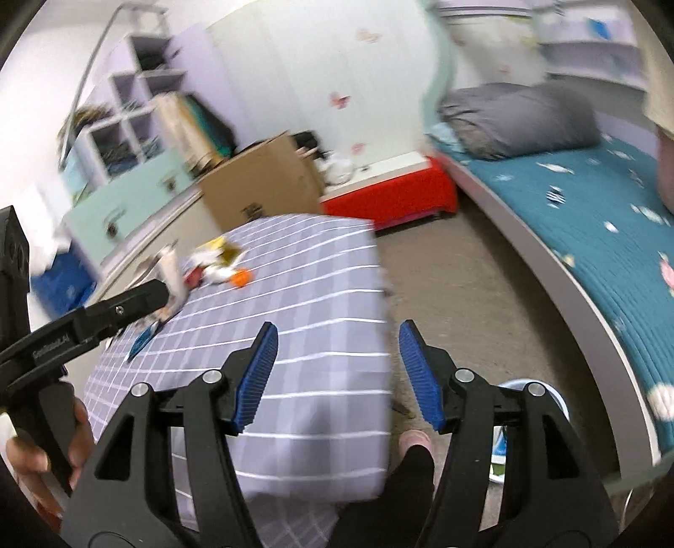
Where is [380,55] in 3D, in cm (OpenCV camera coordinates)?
(26.6, -129.8, 126.0)

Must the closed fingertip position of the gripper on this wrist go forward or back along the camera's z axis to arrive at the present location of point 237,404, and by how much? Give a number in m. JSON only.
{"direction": "back", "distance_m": 0.065}

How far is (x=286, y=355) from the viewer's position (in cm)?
20.8

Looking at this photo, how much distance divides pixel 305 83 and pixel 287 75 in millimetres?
135

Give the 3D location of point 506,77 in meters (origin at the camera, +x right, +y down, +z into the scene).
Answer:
(1.176, -1.281, 1.188)

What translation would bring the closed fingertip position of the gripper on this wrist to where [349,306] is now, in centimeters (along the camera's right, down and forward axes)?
(0.9, 0.5, 9.9)

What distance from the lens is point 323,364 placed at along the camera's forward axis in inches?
7.35

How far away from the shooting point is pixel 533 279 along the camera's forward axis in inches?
35.81

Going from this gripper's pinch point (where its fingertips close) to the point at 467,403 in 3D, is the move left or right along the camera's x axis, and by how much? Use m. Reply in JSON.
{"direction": "right", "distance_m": 0.040}

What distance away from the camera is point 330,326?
8.53 inches

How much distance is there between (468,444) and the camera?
0.049 m

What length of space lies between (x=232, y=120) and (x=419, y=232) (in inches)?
56.72

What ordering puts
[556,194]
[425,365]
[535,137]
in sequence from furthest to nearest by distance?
[535,137], [556,194], [425,365]

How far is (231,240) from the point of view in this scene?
0.505m

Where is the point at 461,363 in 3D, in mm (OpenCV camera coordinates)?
(437, 371, 801)

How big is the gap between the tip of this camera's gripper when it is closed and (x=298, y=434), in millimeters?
90

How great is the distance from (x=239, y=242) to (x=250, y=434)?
384 millimetres

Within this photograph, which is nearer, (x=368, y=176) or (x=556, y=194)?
(x=556, y=194)

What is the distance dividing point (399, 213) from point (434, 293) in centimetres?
59.8

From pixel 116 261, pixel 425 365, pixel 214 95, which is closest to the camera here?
pixel 425 365

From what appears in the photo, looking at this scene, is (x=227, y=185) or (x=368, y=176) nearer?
(x=227, y=185)

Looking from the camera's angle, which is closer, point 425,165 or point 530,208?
point 530,208

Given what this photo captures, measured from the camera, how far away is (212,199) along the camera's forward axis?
1.134 m

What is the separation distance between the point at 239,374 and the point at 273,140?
3.762 ft

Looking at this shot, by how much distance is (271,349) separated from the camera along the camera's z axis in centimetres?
10.4

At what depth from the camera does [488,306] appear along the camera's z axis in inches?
36.76

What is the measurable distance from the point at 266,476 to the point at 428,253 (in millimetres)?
1355
